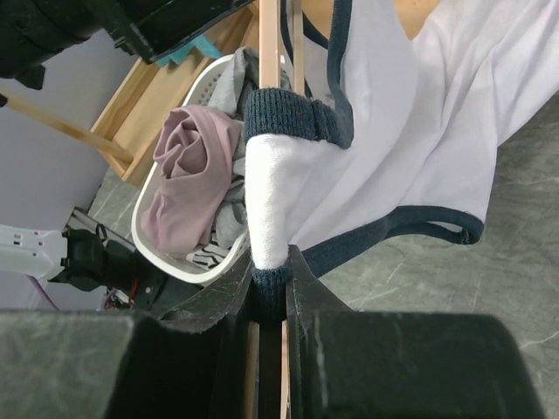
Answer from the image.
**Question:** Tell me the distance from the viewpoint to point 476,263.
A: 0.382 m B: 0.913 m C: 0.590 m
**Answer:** A

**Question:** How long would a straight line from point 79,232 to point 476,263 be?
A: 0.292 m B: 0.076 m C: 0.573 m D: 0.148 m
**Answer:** C

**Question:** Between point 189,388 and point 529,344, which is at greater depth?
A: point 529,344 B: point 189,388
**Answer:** A

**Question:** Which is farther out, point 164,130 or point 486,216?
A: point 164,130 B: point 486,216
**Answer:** A

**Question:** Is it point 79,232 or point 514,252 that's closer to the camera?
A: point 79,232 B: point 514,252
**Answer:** B

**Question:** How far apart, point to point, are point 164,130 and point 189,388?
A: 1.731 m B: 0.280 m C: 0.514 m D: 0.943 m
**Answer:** C

